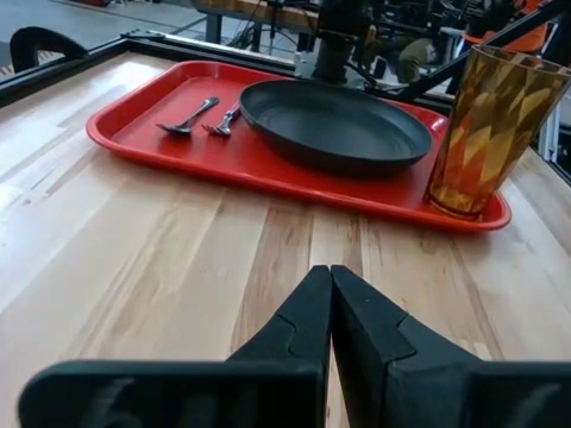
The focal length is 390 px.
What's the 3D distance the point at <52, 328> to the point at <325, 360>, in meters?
0.226 meters
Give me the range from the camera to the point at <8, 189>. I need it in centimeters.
32.6 centimeters
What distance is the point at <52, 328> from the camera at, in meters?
0.229 meters
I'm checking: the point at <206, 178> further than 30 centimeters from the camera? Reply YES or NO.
YES
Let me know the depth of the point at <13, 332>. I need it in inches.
8.8 inches
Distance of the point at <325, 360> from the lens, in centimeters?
6.1 centimeters
